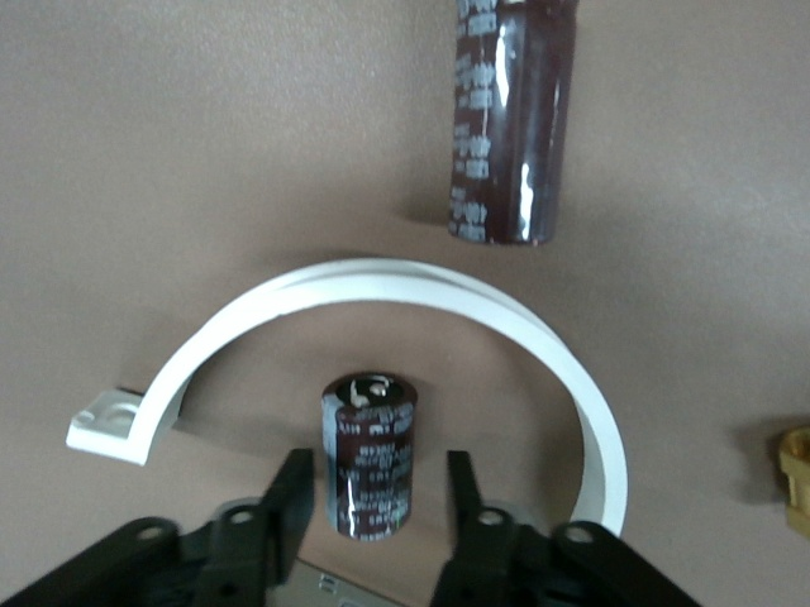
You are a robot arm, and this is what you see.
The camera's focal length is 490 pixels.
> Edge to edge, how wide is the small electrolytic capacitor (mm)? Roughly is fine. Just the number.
27
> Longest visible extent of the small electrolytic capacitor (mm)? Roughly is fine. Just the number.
53
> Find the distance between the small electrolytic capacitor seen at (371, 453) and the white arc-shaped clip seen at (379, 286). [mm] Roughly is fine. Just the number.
50
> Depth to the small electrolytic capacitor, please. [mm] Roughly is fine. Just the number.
144
